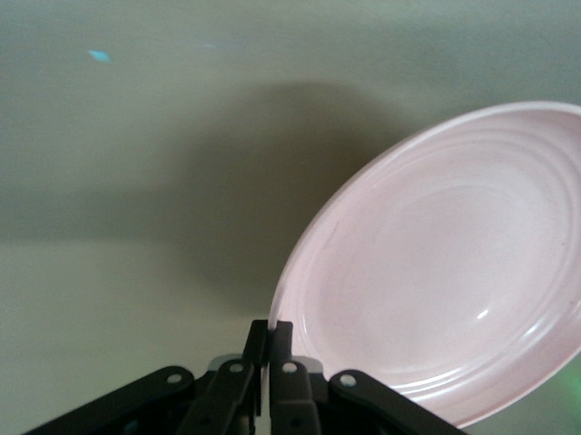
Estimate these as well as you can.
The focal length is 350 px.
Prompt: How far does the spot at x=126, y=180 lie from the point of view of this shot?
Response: Its depth is about 0.244 metres.

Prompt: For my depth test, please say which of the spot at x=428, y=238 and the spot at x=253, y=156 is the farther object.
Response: The spot at x=253, y=156 lies farther out.

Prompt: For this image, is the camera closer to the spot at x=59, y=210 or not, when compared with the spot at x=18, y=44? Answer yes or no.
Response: No

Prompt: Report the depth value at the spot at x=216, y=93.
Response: I'd estimate 0.224 metres.

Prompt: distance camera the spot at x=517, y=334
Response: 0.224 metres from the camera.

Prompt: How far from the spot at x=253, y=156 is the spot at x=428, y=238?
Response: I get 0.131 metres.

